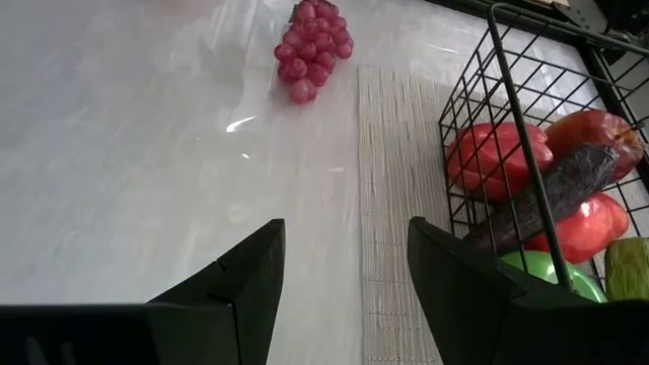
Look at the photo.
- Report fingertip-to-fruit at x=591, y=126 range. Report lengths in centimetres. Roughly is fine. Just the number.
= 30
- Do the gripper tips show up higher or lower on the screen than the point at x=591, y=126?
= lower
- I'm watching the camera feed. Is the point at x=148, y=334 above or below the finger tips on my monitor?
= below
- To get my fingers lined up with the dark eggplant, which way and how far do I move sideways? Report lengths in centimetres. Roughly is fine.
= 18 to the right
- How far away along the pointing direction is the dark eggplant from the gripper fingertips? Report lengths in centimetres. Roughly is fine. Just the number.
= 13
